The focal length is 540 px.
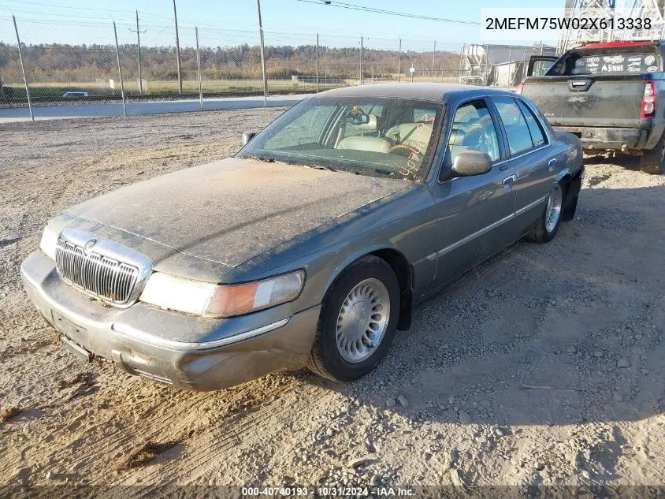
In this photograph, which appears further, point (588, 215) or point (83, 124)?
point (83, 124)

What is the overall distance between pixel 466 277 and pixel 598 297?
1.02 m

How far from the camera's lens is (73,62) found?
76.3 feet

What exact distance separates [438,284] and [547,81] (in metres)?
6.04

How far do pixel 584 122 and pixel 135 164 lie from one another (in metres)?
7.28

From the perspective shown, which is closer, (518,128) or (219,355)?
(219,355)

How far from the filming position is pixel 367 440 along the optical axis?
2.66 meters

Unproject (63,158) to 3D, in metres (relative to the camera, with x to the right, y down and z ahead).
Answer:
(-4.90, -1.65, 9.79)

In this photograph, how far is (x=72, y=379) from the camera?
3.13m

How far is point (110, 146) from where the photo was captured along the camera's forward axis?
11356 millimetres

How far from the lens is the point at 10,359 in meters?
3.31

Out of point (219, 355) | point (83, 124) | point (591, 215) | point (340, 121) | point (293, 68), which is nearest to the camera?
point (219, 355)

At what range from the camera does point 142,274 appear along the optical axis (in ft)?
8.26

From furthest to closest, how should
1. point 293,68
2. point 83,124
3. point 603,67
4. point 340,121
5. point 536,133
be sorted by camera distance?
point 293,68
point 83,124
point 603,67
point 536,133
point 340,121

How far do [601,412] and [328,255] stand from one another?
5.58ft

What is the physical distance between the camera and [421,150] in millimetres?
3579

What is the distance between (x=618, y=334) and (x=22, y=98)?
23166 millimetres

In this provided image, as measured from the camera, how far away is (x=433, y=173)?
3450 mm

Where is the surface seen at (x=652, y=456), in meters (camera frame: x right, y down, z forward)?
(1.53, 0.99, 2.57)

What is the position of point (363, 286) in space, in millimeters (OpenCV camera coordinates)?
(174, 207, 3006)

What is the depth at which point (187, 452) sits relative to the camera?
2580 millimetres

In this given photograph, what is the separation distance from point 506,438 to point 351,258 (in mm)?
1185
